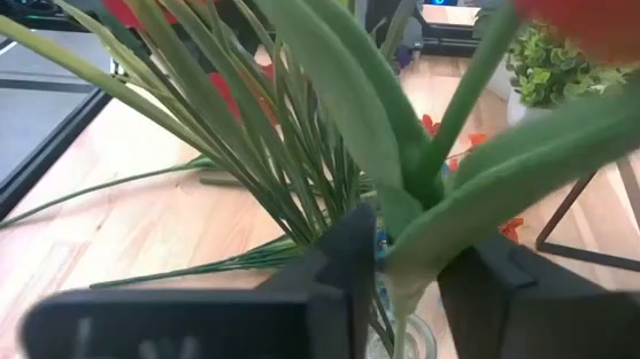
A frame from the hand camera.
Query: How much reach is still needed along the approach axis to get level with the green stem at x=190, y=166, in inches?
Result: Roughly 10.7 in.
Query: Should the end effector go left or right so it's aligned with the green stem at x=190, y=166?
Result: Should be left.
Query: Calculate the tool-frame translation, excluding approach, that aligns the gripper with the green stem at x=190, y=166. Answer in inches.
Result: Go 7.9 in to the left and 3.8 in down.
